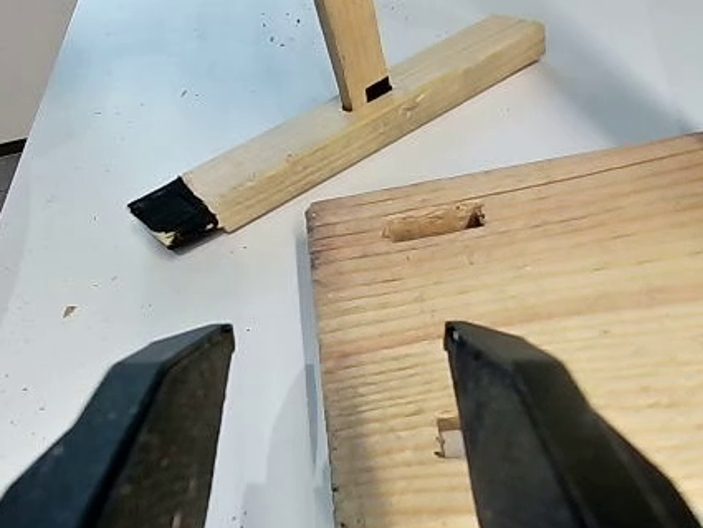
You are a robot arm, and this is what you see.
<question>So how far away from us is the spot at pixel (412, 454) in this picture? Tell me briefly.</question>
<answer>Somewhere near 13.4 centimeters.</answer>
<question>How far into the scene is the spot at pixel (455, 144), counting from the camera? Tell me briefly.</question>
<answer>Roughly 25.7 centimeters.</answer>
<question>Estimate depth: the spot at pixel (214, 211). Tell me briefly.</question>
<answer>About 23.4 centimeters from the camera.</answer>
